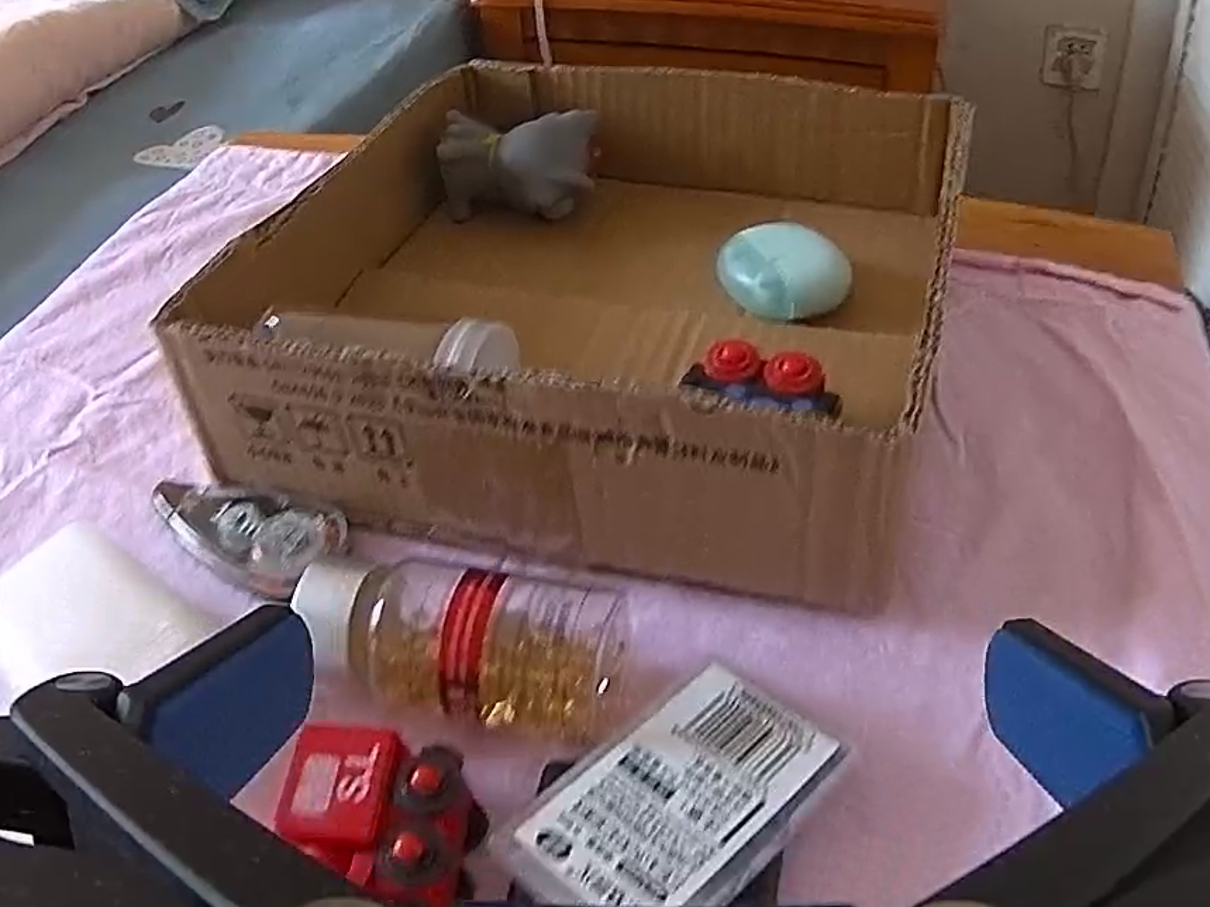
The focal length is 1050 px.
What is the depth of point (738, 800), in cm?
25.3
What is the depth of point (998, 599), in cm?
32.4
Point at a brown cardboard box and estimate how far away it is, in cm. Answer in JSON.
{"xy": [582, 458], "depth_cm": 30.5}
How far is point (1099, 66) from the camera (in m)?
1.300
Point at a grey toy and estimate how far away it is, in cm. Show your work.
Location: (534, 165)
Edge pixels: (440, 165), (589, 165)
Span in pixels = 589 - 440 = 149 px
Actual span: about 6.9 cm
Distance from the camera = focal length * actual span / span in pixels = 1050 * 6.9 / 149 = 48.6 cm
